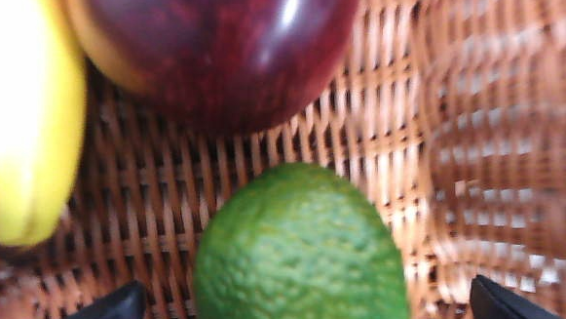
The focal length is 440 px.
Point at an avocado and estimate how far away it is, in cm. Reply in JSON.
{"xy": [302, 311], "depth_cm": 9.7}
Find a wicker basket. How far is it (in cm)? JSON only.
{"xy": [497, 125], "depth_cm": 12.7}
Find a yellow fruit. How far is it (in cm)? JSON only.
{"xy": [24, 96], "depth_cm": 10.1}
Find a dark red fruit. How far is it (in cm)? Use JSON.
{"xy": [215, 28], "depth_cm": 8.6}
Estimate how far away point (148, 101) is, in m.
0.104
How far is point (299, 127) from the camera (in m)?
0.148
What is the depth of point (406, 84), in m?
0.151
